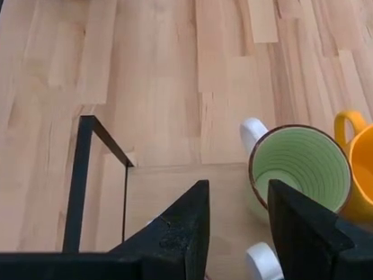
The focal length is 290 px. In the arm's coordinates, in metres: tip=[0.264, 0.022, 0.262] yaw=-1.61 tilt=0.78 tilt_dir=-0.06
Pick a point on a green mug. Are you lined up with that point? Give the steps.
Green mug: at (299, 169)
Going straight down, the gripper lands at: (220, 243)
Offset right in the image ~ 0.084 m
Offset up in the image ~ 0.072 m
Image right, in the arm's axes = (cos(yaw), sin(yaw)) = (cos(-1.61), sin(-1.61)) = (-0.039, -0.999)
Image up, in the arm's axes = (-sin(yaw), cos(yaw)) = (0.999, -0.039)
Move = offset right * image right + offset up * image up = 0.084 * (-0.039, -0.999) + 0.072 * (0.999, -0.039) = (0.069, -0.087) m
Target = tip + move = (0.264, 0.022) + (0.069, -0.087) = (0.333, -0.065) m
Distance to move = sqrt(0.069**2 + (-0.087)**2) = 0.111 m
Lined up (within 0.02 m)? 0.111 >= 0.02, so no
